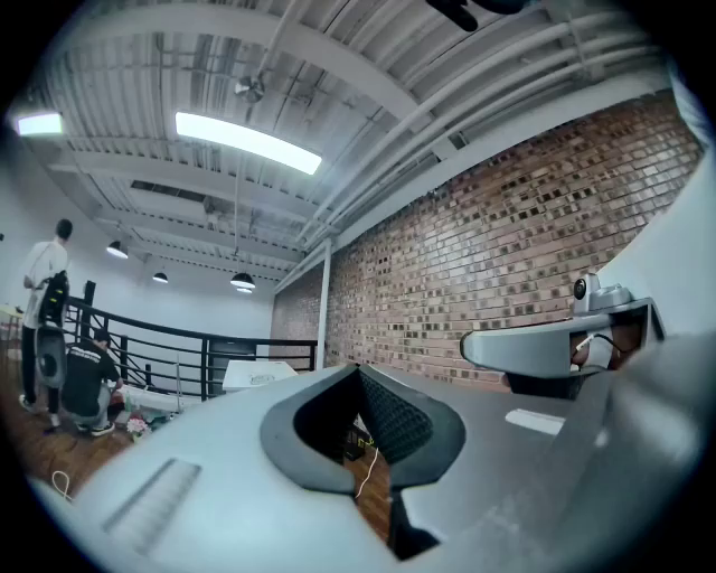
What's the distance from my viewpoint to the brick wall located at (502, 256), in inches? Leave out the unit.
33
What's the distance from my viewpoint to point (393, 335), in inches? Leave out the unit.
57
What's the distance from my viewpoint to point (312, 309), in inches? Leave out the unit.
120
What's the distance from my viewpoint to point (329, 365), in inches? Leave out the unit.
88
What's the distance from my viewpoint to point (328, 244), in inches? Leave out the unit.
100
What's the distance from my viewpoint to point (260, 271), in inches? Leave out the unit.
209
